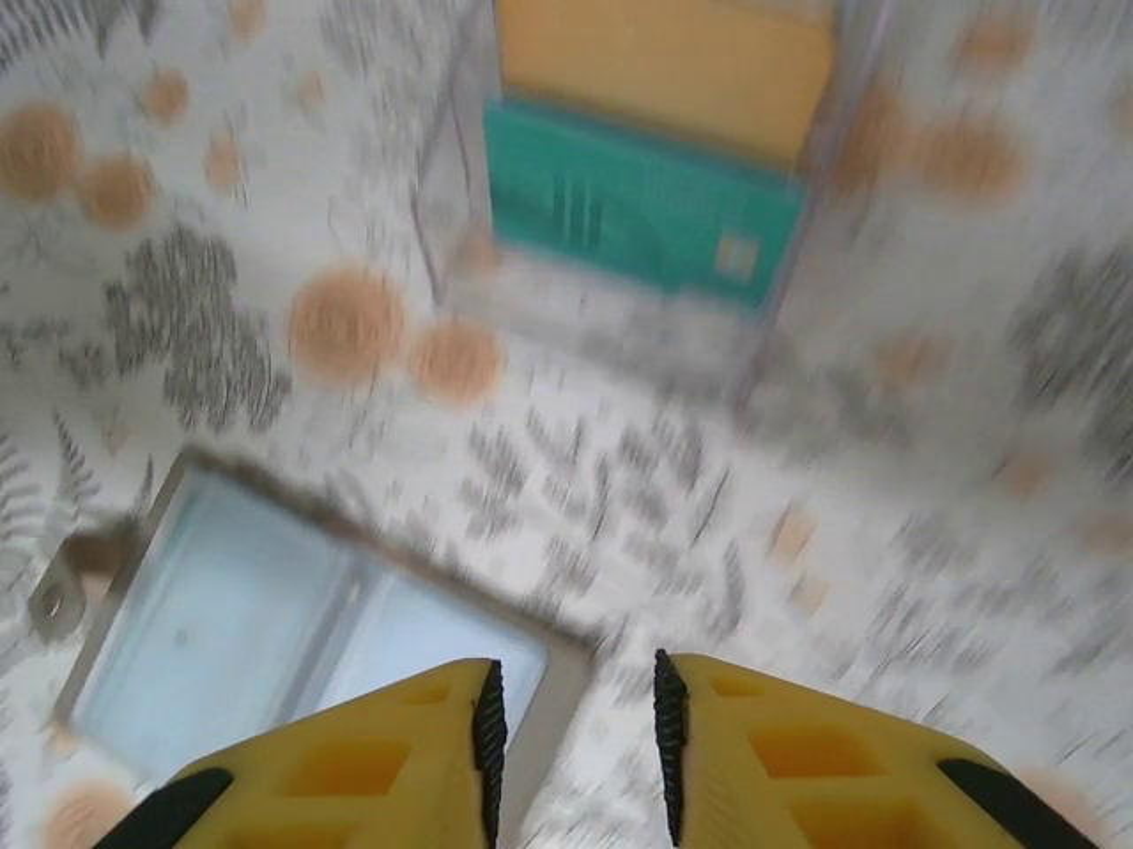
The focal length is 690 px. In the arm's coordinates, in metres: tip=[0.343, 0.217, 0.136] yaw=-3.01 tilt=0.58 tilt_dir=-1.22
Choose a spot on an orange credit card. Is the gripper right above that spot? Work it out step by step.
Orange credit card: pixel (662, 62)
Where the gripper would land: (633, 589)
Gap right in the picture ~ 0.015 m
Gap up in the picture ~ 0.137 m
Picture right, in the arm's axes = (cos(yaw), sin(yaw)) = (cos(-3.01), sin(-3.01)) = (-0.991, -0.131)
Picture up, in the arm's axes = (-sin(yaw), cos(yaw)) = (0.131, -0.991)
Move = gap right * picture right + gap up * picture up = 0.015 * (-0.991, -0.131) + 0.137 * (0.131, -0.991) = (0.003, -0.138) m
Goal = tip + move = (0.343, 0.217) + (0.003, -0.138) = (0.346, 0.079) m
Distance to move = sqrt(0.003**2 + (-0.138)**2) = 0.138 m
Lined up (within 0.02 m)? 0.138 >= 0.02, so no
